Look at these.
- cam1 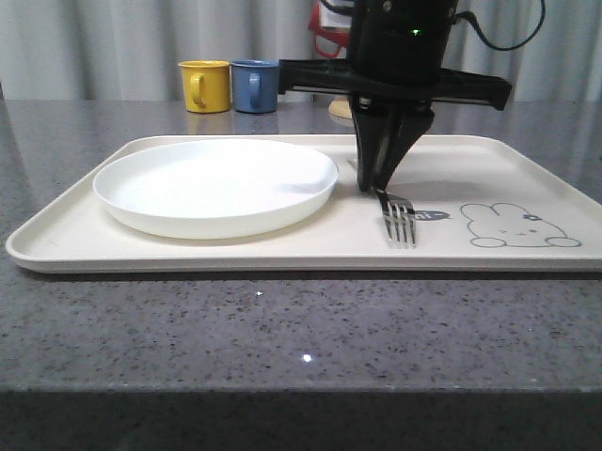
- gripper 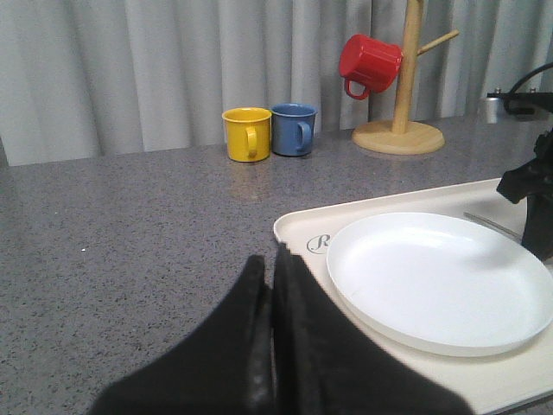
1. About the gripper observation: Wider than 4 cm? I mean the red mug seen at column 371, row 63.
yes
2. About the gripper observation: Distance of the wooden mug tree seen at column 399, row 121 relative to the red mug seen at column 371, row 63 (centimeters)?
approx. 13.2 cm
